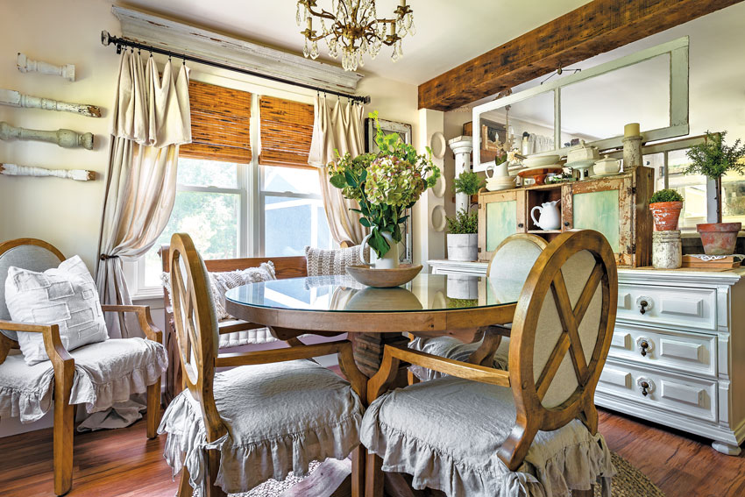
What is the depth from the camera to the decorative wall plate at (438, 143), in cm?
435.9
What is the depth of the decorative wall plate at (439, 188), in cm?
436.7
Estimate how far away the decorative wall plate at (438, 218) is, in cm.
434.8
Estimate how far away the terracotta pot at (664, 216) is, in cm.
224.6
